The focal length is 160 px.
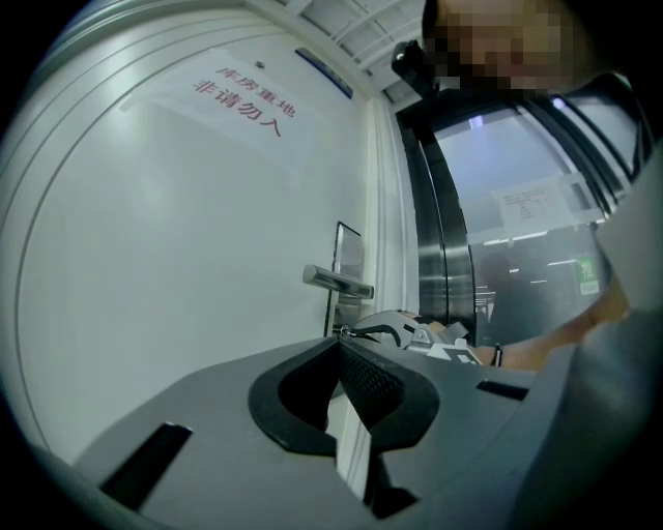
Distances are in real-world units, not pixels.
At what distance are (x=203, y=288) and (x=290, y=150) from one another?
0.832 ft

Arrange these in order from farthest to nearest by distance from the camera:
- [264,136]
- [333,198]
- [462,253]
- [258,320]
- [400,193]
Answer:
[462,253], [400,193], [333,198], [264,136], [258,320]

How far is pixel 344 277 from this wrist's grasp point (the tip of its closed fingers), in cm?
9.1

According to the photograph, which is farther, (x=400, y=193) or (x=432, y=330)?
(x=400, y=193)

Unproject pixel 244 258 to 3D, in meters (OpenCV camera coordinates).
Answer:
(-0.107, -0.006, 0.175)

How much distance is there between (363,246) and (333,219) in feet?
0.293

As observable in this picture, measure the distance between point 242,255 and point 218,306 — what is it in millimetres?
67

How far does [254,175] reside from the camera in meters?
0.189

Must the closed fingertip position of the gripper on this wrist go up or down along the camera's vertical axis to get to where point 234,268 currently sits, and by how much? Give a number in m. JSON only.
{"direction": "up", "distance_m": 0.047}

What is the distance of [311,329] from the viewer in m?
0.225

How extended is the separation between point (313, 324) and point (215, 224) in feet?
0.627

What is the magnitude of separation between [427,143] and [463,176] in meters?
0.381

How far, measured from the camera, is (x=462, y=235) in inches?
21.24

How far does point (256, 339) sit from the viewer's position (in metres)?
0.170

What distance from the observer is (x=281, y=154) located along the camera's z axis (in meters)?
0.221

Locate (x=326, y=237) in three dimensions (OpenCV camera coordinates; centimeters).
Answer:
(-1.2, -4.6, 27.0)

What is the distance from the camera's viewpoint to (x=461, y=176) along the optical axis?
58.9 centimetres

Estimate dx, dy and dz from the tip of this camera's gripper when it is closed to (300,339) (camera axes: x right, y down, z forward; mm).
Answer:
(-55, 56, 101)

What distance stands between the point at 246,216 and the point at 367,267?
23.9 cm

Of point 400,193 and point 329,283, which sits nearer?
point 329,283

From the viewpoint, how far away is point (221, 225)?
158 millimetres

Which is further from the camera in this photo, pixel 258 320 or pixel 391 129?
pixel 391 129

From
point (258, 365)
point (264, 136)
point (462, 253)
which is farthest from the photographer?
point (462, 253)

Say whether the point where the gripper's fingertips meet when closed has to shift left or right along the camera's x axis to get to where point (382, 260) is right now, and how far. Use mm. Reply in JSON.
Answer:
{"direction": "right", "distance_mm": 98}

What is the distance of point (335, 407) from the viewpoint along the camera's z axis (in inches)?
8.92

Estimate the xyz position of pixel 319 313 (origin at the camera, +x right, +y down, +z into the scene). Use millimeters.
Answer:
(-22, 79, 240)

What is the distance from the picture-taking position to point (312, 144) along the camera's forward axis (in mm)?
271
